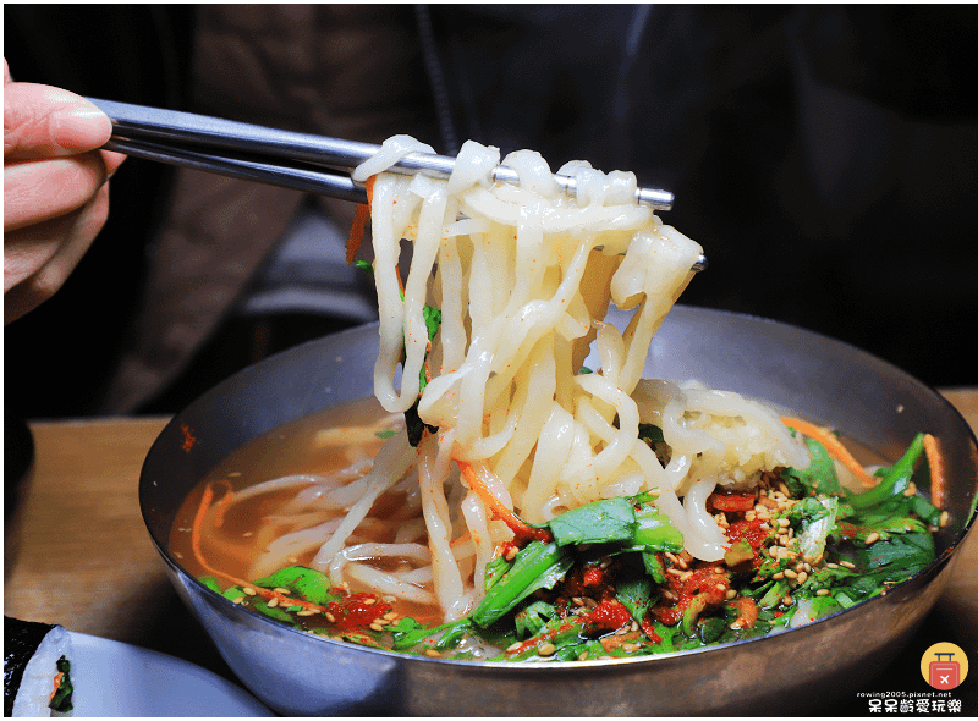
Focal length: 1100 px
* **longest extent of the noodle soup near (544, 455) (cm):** 16.5
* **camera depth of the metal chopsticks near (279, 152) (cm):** 23.8
